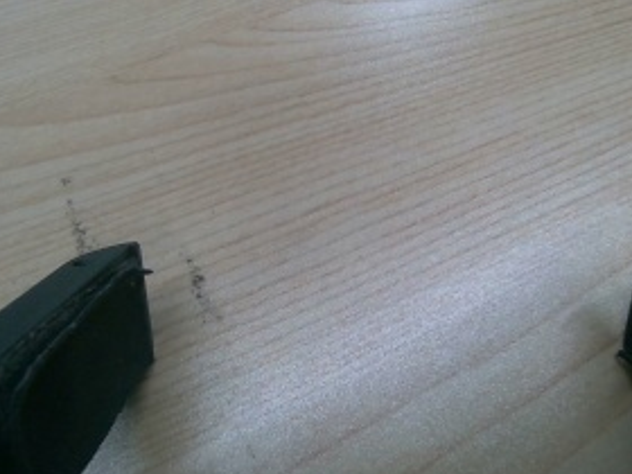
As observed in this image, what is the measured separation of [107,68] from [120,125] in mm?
20

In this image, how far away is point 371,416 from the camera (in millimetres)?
90

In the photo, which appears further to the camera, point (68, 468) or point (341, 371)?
point (341, 371)

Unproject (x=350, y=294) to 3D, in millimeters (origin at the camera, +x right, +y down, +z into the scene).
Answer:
(7, 12, 101)

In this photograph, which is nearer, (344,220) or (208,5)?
(344,220)

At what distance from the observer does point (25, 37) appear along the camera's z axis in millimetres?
138

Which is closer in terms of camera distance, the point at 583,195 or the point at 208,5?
the point at 583,195

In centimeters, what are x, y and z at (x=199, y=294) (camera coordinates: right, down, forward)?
(-2.4, 1.2, 10.3)

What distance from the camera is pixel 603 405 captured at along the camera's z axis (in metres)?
0.089

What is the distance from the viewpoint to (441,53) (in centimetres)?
12.9

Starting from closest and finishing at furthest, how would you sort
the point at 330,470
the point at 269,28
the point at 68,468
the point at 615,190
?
the point at 68,468 < the point at 330,470 < the point at 615,190 < the point at 269,28

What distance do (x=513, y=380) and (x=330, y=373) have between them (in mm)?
35

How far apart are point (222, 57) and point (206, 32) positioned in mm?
11

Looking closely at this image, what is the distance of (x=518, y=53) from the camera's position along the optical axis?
12.8cm

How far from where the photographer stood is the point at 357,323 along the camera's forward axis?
0.322 ft

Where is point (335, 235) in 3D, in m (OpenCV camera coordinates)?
(0.004, 0.000, 0.107)

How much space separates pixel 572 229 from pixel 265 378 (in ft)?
0.238

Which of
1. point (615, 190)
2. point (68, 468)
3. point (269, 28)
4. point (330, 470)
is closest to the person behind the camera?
point (68, 468)

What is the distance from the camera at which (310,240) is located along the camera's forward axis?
0.350 ft

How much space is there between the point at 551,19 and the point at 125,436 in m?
0.146

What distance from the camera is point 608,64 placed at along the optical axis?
0.125 metres

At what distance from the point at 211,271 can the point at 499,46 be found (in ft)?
0.315

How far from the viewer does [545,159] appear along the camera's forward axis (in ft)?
0.371
